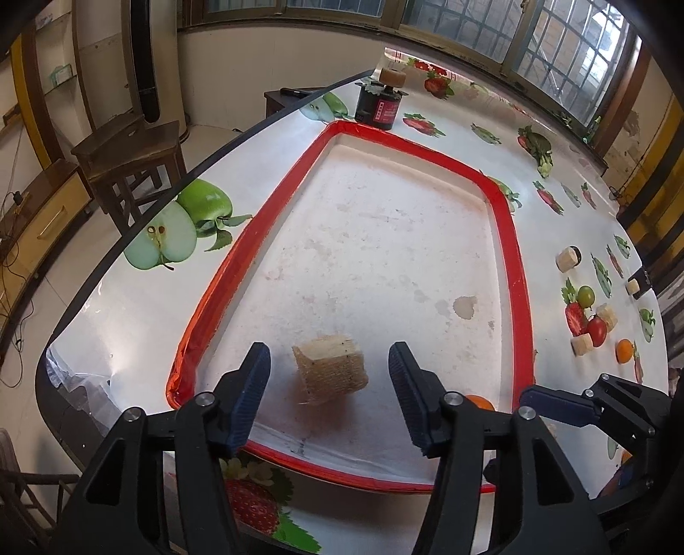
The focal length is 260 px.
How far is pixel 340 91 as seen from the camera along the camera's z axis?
33.0 cm

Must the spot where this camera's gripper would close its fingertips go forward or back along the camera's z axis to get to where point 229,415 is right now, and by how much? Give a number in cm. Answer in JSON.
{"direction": "back", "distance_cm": 6.1}

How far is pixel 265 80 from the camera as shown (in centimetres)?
122.8

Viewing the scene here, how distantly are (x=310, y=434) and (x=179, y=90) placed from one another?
2.037 metres

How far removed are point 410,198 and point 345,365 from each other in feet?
0.594

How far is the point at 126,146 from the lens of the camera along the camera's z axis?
711 millimetres

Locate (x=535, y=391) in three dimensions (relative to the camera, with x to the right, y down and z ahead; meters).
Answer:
(0.119, 0.064, 0.107)

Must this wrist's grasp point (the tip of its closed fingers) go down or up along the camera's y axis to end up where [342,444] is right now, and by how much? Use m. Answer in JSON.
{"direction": "down", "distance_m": 0.055}

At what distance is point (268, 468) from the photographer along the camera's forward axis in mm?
109

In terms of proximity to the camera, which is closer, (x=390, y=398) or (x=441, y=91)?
(x=390, y=398)

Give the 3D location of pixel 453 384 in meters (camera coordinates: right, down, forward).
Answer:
(0.082, 0.068, 0.149)

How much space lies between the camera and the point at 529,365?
0.443ft

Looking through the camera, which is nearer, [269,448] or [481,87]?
[269,448]

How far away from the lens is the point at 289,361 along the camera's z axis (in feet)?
0.472

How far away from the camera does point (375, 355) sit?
0.503 ft

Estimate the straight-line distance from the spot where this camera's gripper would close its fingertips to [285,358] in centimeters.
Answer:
3.0

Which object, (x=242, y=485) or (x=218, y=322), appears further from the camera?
(x=218, y=322)

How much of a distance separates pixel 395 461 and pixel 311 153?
9.45 inches

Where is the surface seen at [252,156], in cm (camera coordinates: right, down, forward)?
(-7.0, -11.4, 21.6)

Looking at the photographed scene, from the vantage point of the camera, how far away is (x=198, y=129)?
160.0cm

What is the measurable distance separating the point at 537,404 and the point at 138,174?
177.5cm

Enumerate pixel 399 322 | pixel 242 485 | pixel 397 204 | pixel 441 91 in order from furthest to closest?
pixel 441 91, pixel 397 204, pixel 399 322, pixel 242 485

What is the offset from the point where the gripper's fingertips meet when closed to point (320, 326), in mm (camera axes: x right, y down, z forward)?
(-5, -7, 27)

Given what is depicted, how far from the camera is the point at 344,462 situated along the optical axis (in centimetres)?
11.8

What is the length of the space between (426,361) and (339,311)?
0.214 feet

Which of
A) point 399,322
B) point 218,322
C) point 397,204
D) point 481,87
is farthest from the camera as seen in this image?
point 481,87

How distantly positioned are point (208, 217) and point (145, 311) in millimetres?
85
